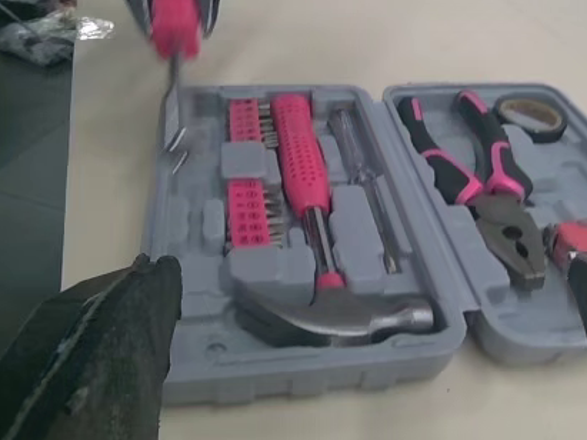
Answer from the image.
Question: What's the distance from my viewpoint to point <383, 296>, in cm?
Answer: That's 22.4 centimeters.

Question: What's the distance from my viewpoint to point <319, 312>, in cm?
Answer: That's 20.8 centimeters.

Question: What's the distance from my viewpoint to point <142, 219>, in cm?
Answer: That's 27.0 centimeters.

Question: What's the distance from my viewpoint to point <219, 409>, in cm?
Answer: That's 19.6 centimeters.

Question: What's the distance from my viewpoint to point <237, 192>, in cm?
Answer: That's 26.1 centimeters.

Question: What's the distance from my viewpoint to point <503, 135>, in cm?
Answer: That's 29.9 centimeters.

